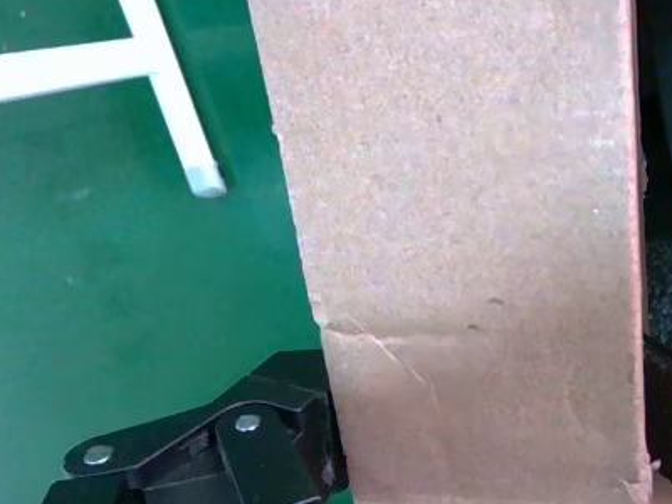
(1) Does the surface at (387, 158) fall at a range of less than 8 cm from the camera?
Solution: no
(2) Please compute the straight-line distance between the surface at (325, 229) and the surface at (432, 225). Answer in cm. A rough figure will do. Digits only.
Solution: 2
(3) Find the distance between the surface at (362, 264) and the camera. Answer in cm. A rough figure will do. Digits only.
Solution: 13
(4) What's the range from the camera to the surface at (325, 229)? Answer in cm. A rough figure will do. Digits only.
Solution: 13
